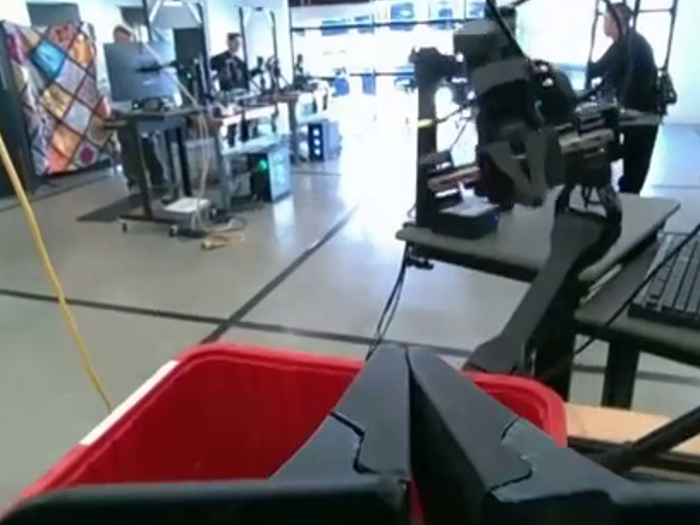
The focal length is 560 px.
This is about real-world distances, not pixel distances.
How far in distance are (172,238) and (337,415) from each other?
433.0 cm

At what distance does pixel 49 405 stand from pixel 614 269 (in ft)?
7.394

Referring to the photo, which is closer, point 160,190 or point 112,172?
point 160,190

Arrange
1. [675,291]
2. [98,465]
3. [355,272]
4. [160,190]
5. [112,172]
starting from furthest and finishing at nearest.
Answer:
1. [112,172]
2. [160,190]
3. [355,272]
4. [675,291]
5. [98,465]

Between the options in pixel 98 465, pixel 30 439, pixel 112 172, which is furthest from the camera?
pixel 112 172

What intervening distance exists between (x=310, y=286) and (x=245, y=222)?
1388 millimetres

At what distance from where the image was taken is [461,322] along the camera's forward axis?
2.811 metres

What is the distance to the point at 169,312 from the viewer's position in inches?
120.73

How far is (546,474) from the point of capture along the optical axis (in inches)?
2.35

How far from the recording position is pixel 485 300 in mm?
3017

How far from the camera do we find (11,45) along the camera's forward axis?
524.6 centimetres

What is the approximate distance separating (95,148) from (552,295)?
20.624ft

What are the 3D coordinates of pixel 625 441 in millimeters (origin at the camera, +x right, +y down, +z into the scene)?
(383, 249, 766)

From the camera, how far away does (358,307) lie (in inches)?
118.96

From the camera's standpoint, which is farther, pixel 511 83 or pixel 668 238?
pixel 668 238

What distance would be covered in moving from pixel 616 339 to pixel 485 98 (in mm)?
626

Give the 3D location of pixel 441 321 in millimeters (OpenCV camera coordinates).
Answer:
(465, 299, 2843)

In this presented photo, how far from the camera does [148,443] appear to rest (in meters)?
0.588

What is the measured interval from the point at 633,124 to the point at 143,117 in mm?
3245

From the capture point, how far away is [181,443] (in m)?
0.638

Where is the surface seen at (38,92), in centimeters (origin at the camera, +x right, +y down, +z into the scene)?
(-309.5, -169.2, 552.1)

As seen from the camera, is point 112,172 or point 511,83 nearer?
point 511,83

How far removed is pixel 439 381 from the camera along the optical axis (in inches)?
3.46
